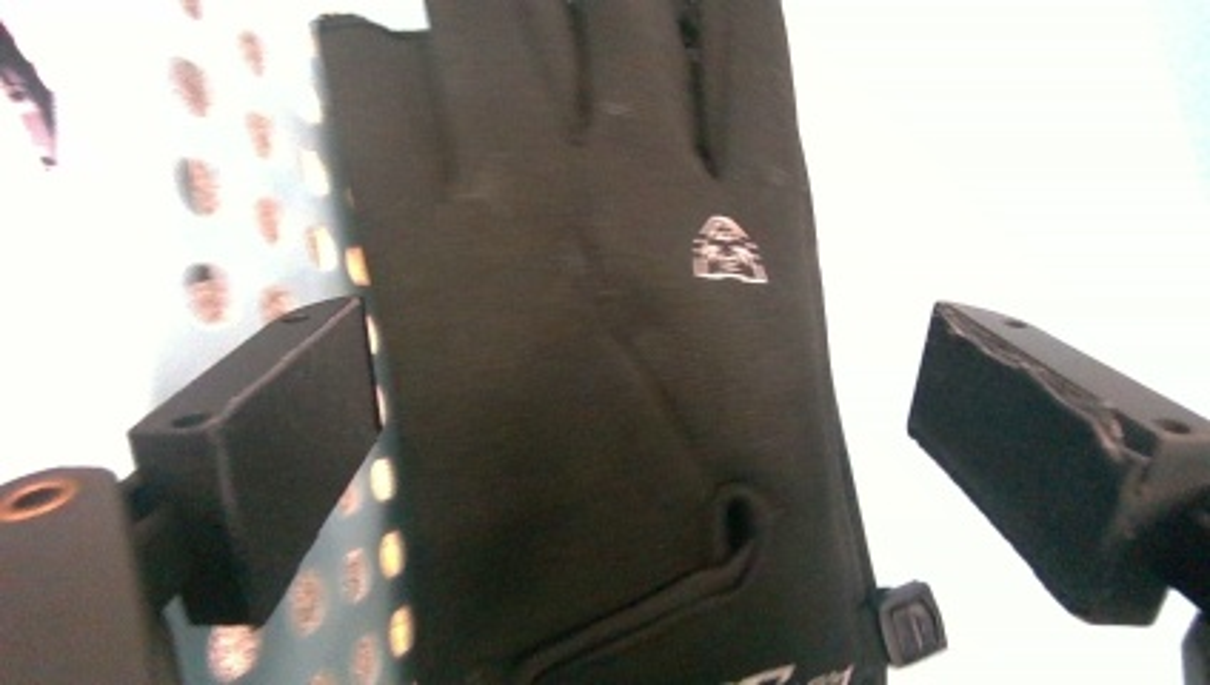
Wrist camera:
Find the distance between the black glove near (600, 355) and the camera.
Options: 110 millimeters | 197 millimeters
110 millimeters
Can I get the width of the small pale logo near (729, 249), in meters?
0.012 meters
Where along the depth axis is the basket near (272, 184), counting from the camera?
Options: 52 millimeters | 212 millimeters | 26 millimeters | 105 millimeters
105 millimeters
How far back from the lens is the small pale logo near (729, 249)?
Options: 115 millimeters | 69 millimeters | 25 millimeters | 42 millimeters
115 millimeters
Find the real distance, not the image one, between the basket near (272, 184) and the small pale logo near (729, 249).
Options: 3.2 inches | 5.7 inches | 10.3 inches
3.2 inches
